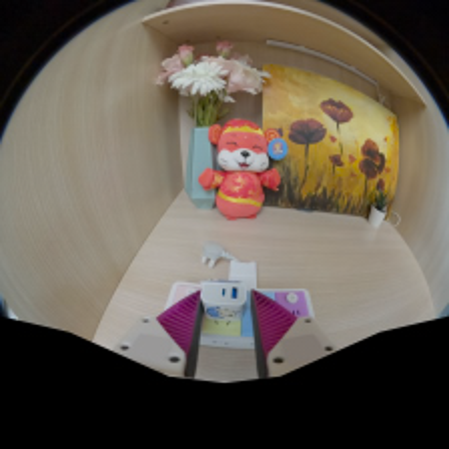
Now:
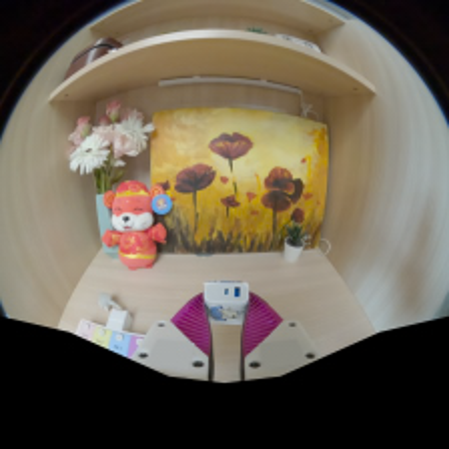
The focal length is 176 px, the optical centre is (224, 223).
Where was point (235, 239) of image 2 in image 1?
[336, 198]
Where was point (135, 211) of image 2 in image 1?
[254, 149]
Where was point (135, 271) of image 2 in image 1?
[234, 221]
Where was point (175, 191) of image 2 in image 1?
[288, 140]
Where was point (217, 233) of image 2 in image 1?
[322, 189]
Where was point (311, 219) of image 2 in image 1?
[388, 192]
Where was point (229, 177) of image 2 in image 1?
[337, 137]
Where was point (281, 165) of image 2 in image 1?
[372, 138]
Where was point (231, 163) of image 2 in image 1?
[338, 126]
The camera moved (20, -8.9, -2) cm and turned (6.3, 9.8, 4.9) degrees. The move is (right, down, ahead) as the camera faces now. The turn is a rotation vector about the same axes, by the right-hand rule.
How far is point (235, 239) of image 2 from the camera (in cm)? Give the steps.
Same point in image 1: (336, 198)
Lens distortion: too large to triangulate
Depth ≈ 48.8 cm
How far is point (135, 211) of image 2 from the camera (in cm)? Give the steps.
Same point in image 1: (254, 149)
Lens distortion: too large to triangulate
Depth ≈ 37.3 cm
